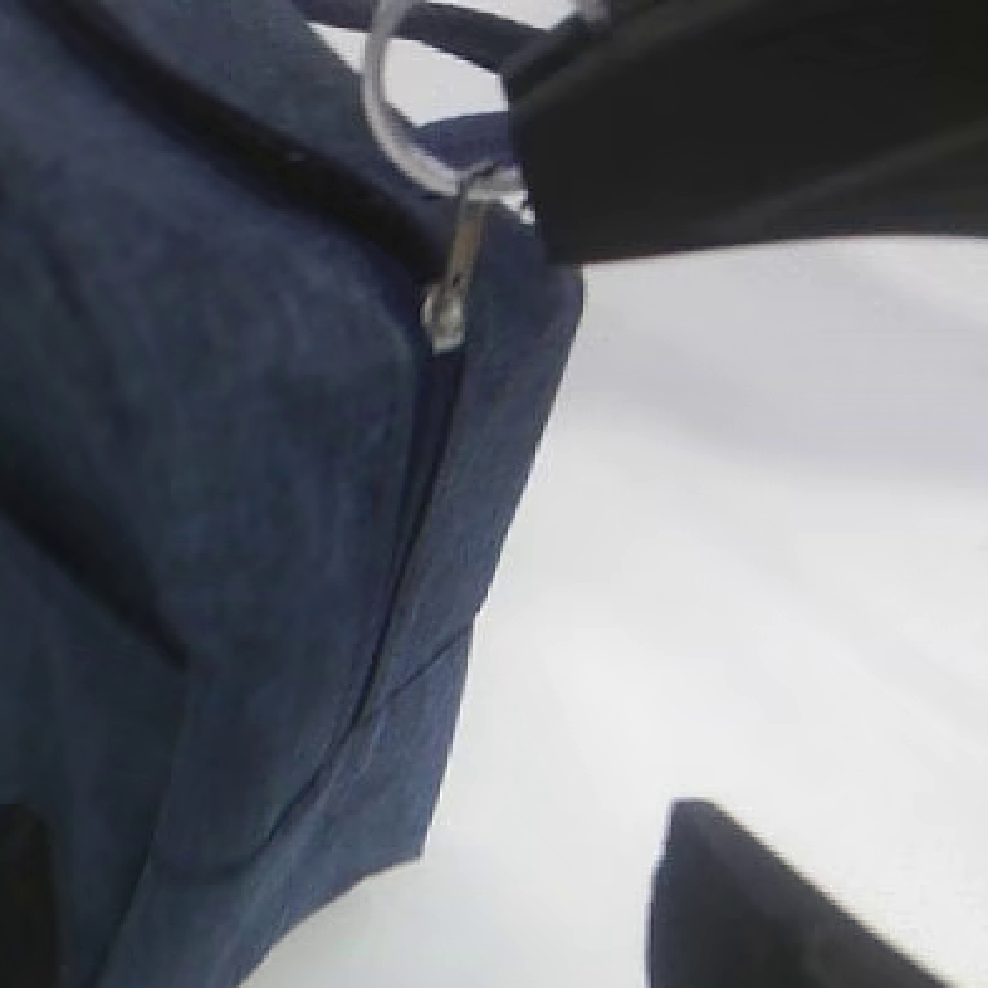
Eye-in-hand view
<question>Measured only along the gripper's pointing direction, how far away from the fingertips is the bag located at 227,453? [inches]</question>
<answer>1.6 inches</answer>
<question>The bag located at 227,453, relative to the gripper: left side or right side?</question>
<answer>Left</answer>
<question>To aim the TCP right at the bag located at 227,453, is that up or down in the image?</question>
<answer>Up</answer>
